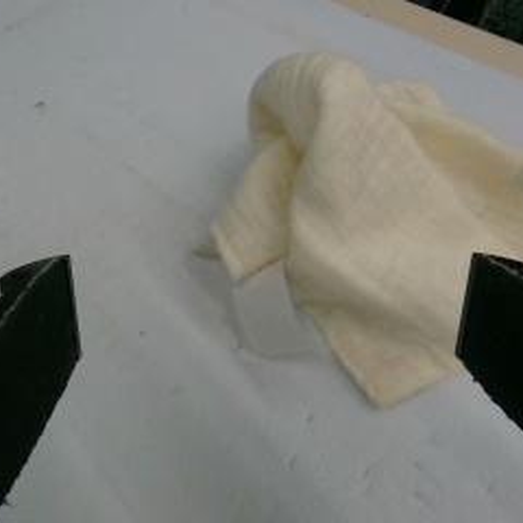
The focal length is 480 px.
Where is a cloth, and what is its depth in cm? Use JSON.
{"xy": [382, 190], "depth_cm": 19.3}
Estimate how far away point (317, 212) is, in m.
0.188
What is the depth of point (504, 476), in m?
0.175
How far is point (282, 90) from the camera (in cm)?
20.4
